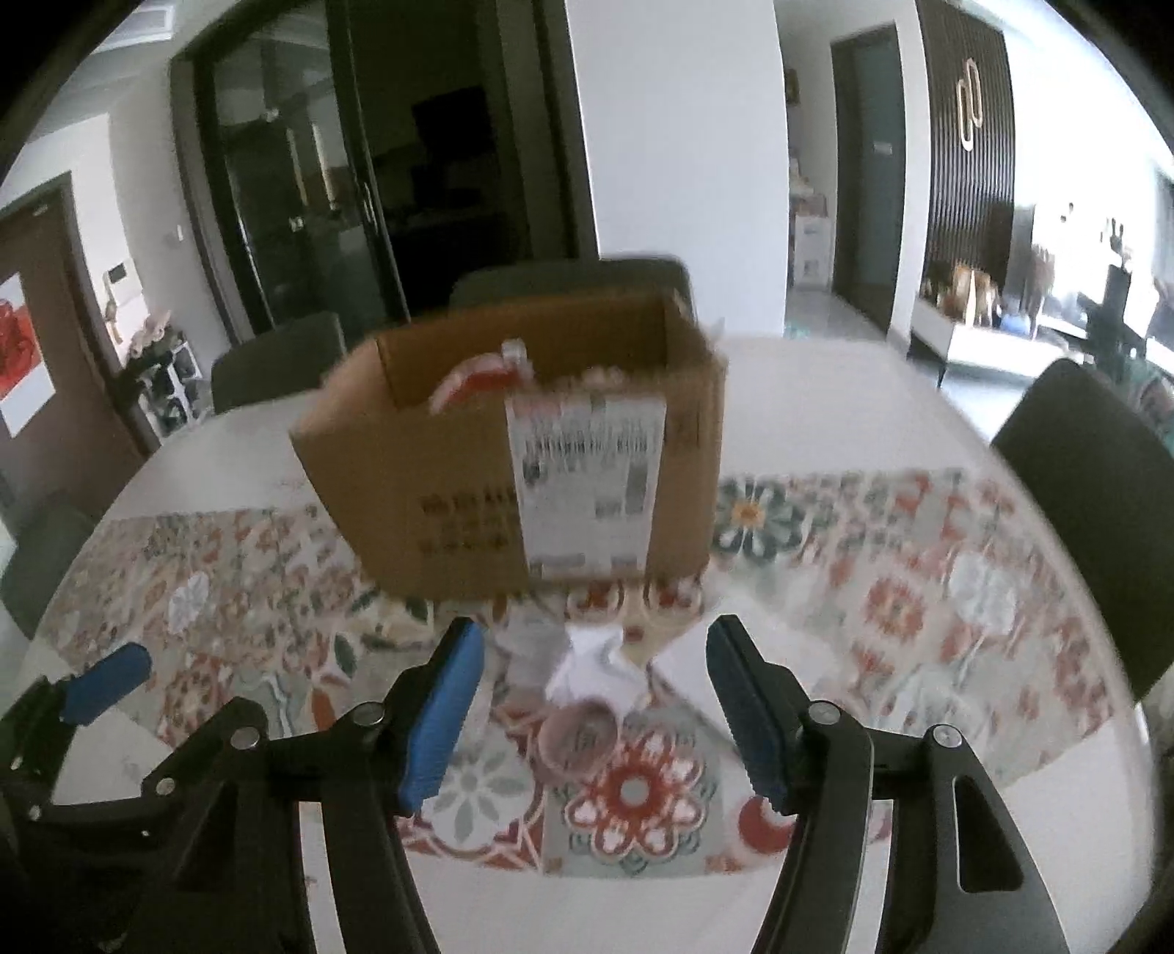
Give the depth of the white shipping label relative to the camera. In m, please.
0.225 m
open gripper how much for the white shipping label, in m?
0.074 m
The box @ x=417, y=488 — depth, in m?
0.232 m
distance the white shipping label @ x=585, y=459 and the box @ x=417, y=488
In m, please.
0.092 m
